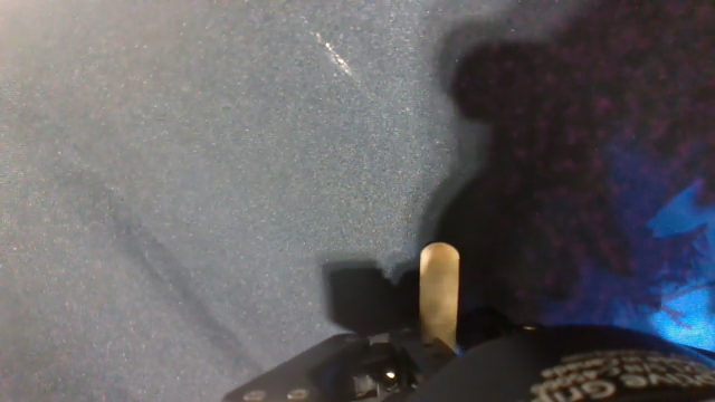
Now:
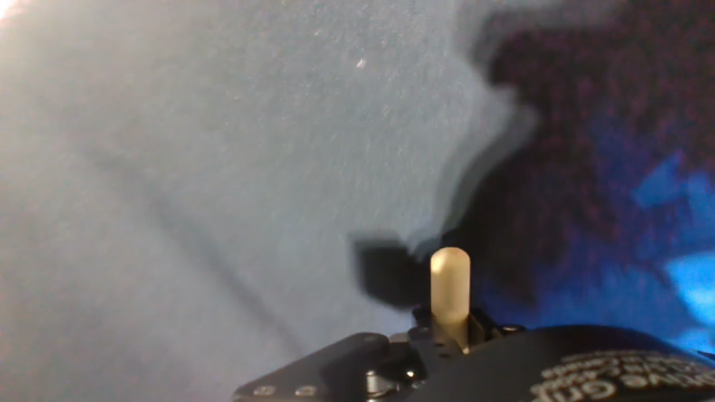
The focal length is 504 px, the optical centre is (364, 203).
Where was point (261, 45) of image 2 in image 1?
[252, 49]
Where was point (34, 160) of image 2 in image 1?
out of view
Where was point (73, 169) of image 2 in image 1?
[33, 180]
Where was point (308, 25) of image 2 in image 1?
[305, 29]
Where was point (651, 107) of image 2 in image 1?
[671, 130]
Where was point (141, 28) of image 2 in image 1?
[117, 26]
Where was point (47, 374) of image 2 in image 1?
out of view
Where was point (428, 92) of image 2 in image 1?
[434, 106]
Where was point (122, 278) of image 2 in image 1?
[84, 304]
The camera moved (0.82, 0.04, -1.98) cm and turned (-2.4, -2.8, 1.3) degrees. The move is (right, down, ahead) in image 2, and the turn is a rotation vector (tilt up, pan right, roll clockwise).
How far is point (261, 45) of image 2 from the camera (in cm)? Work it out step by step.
In image 1: (252, 49)
Lens distortion: small
With the camera's turn undone = (252, 49) rotated by (2.4, 2.8, -1.3) degrees = (273, 30)
Disparity in y = 30 - 45 = -15 px
Pixels from centre = 30 - 203 = -173 px
Depth = (focal length · move down - pixels from centre · move ahead) / disparity = (504 · 0.04 - (-173) · (-1.98)) / (-15) = (20.16 - 342.54) / (-15) = -322.38 / (-15) = 21.5 cm
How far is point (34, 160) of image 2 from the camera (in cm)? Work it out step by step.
In image 1: out of view, so can't triangulate
Estimated depth ≈ 23.6 cm
